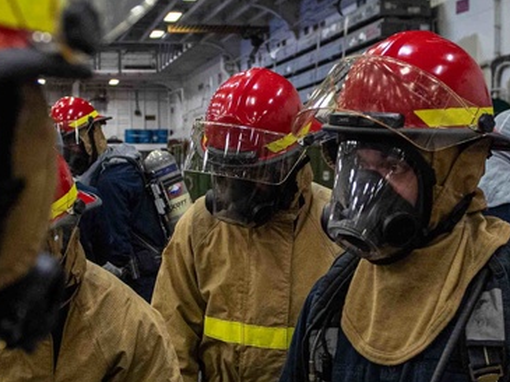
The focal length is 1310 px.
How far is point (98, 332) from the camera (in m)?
2.336
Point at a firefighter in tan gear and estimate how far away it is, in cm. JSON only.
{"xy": [238, 342], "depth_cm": 262.1}
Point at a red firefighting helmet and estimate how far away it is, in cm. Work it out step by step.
Pixel: (408, 94)
Edges: (319, 88), (492, 100)
Size in pixels = sqrt((492 - 319)**2 + (100 - 88)**2) = 173 px
Actual size ~ 26.7 cm
Depth = focal length * actual size / size in pixels = 1310 * 26.7 / 173 = 202.2 cm
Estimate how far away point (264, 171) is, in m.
2.693
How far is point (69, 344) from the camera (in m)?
2.323
